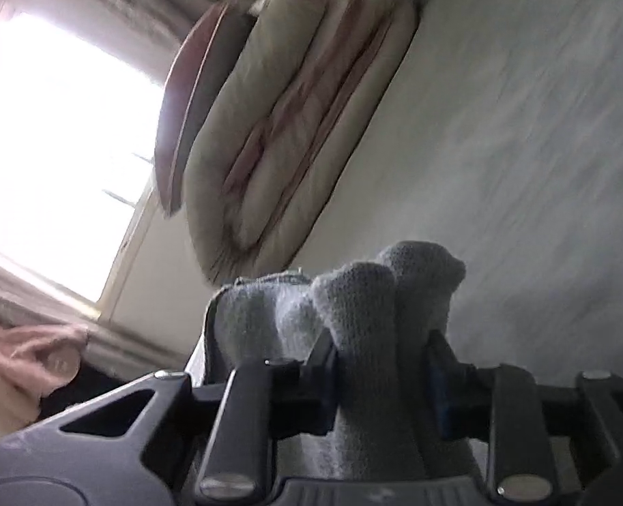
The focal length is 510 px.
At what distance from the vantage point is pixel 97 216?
8.677 feet

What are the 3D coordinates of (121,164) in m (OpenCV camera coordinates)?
(-1.028, -0.458, 2.557)

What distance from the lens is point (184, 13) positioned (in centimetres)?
212.1

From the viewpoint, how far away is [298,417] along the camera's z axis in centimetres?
9.5

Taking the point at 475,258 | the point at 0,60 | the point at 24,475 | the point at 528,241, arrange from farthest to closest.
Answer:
the point at 0,60 > the point at 475,258 > the point at 528,241 > the point at 24,475

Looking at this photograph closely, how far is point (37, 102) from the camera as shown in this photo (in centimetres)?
236.2

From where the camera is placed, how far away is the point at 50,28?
7.190 feet

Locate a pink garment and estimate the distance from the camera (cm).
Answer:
(26, 352), 229.7 cm

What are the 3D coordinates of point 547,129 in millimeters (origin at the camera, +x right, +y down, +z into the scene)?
(141, -73, 273)

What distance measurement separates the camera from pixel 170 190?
35.35 inches

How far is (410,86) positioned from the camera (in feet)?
1.97

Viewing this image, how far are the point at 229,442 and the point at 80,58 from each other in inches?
106.57

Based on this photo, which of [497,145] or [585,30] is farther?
[497,145]

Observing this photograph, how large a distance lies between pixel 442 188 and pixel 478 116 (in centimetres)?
6.4

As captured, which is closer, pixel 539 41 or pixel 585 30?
pixel 585 30

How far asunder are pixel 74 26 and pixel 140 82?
46.7cm

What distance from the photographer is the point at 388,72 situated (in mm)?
726

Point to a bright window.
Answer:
[54,148]

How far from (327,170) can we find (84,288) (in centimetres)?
241.9
